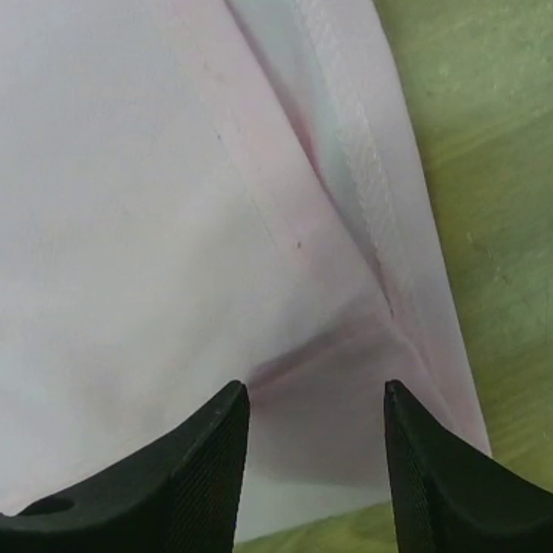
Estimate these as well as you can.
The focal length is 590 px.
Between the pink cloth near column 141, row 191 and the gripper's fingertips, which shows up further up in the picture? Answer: The pink cloth near column 141, row 191 is further up in the picture.
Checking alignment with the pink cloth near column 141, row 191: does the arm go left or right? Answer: It's left for the pink cloth near column 141, row 191.
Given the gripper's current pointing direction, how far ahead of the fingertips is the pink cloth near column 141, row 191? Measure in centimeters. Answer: 4.7 centimeters or so.
